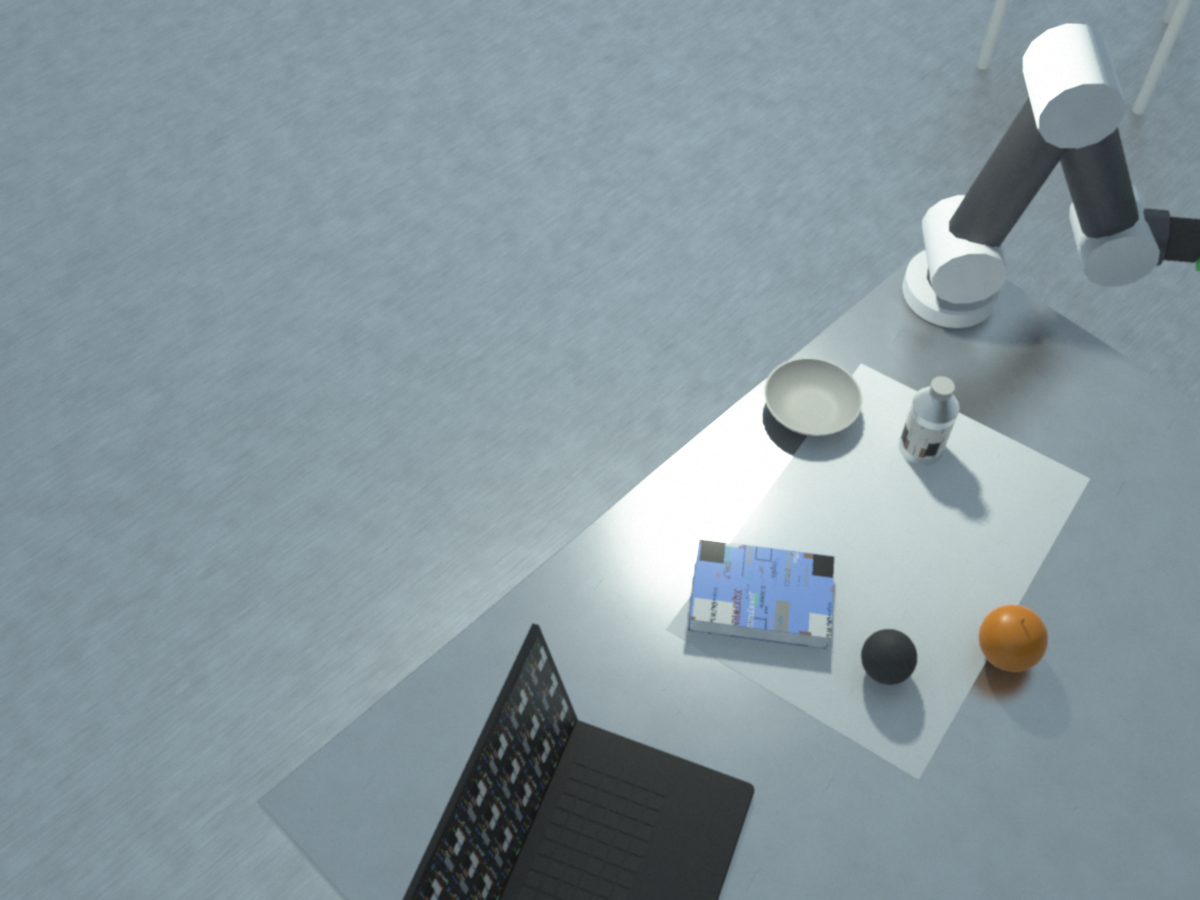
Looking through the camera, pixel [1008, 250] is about 3.0m away.
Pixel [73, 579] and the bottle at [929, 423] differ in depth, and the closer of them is the bottle at [929, 423].
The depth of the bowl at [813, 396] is 2.0m.
